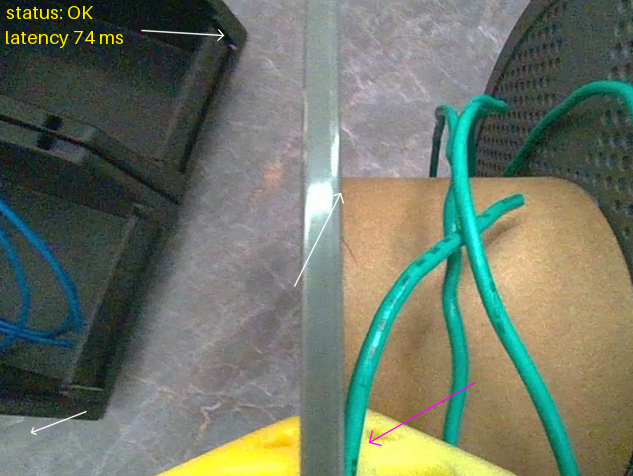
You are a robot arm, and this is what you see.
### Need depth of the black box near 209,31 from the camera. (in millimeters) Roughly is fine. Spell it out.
Two hundred ninety-three millimetres

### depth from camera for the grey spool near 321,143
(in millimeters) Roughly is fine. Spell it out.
Fifty-four millimetres

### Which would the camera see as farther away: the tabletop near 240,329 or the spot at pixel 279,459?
The tabletop near 240,329

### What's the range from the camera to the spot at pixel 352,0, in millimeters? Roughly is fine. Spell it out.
Three hundred sixty-six millimetres

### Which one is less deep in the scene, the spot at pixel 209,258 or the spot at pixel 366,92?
The spot at pixel 209,258

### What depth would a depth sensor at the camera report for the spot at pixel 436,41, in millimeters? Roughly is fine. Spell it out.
Three hundred seventy-one millimetres

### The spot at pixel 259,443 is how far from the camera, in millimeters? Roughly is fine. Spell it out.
Seventy-seven millimetres

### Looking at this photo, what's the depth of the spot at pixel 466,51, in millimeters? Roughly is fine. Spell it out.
Three hundred seventy-three millimetres

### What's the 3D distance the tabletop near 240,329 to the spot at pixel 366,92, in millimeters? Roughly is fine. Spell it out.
One hundred eighty-seven millimetres

